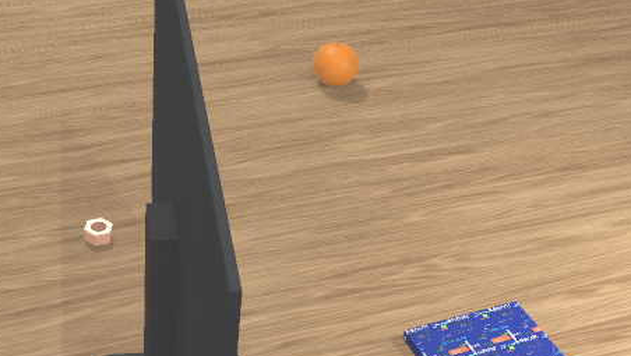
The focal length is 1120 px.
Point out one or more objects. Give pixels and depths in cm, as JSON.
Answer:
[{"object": "monitor", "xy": [179, 319], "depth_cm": 101.6}, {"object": "nut", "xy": [98, 232], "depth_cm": 140.1}]

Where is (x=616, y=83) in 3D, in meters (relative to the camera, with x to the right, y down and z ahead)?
(0.496, -0.156, 1.883)

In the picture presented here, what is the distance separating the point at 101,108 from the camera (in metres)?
1.667

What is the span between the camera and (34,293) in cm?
132.1

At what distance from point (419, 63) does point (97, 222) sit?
0.684 m

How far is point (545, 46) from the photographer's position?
1.964 metres

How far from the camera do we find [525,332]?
1335 mm

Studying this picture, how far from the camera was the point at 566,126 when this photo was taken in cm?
175.5

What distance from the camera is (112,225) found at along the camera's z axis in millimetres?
1418

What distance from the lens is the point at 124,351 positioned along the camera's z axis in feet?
4.132

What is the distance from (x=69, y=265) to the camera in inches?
53.89

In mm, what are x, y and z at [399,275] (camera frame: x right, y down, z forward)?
(106, 123, 1419)
